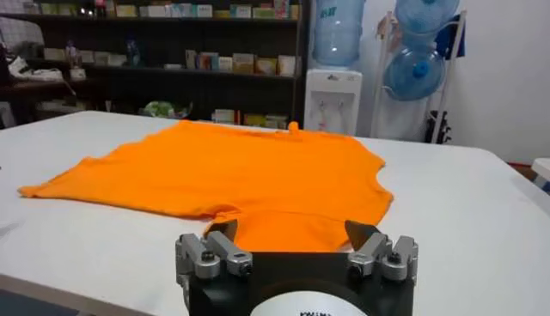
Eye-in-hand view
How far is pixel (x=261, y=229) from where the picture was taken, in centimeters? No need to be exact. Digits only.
35
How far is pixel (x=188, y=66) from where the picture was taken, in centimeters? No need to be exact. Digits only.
201
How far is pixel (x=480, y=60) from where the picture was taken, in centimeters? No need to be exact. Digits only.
166
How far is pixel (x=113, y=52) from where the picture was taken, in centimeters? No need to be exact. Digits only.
213
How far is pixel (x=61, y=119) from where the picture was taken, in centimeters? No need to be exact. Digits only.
82
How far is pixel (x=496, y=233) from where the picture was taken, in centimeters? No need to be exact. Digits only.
37
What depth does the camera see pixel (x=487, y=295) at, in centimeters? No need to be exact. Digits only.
27
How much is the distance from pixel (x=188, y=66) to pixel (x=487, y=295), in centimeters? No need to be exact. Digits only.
209
